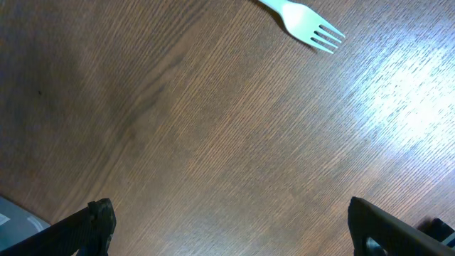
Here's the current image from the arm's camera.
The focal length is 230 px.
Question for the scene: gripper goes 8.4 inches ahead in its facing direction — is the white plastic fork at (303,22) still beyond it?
no

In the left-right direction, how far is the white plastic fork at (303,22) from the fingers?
Taken left-right from the claw, the white plastic fork at (303,22) is located 2.7 inches to the right.

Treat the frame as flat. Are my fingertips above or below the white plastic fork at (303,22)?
The fingertips appear below the white plastic fork at (303,22) in the frame.

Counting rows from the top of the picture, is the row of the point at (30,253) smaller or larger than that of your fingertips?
The row number is larger for the point at (30,253).

